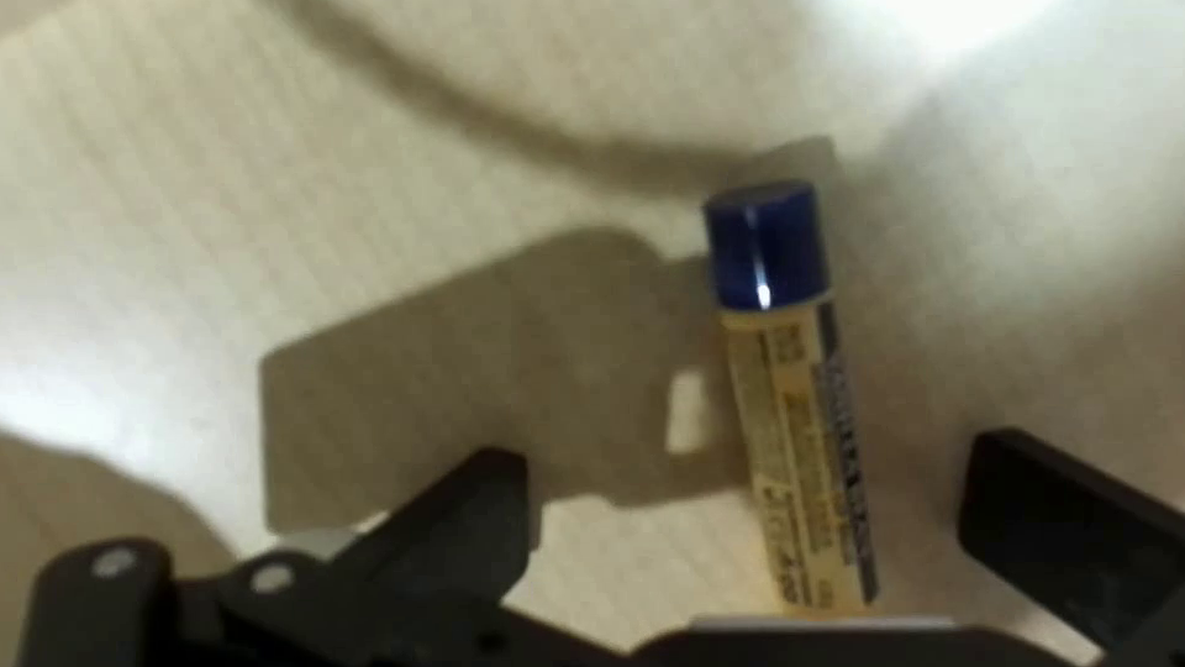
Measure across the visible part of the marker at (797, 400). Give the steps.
Real size ~ 1.5 cm
Opposite edges: (738, 411), (848, 392)
Size in the image = sqrt((848 - 738)**2 + (411 - 392)**2) = 112 px
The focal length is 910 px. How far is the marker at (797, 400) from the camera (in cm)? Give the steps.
Depth = focal length * real size / size in the image = 910 * 1.5 / 112 = 12.2 cm
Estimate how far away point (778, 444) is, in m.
0.128
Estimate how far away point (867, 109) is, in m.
0.130
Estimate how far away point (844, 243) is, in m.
0.135
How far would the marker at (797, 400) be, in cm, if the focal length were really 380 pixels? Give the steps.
Depth = focal length * real size / size in the image = 380 * 1.5 / 112 = 5.1 cm
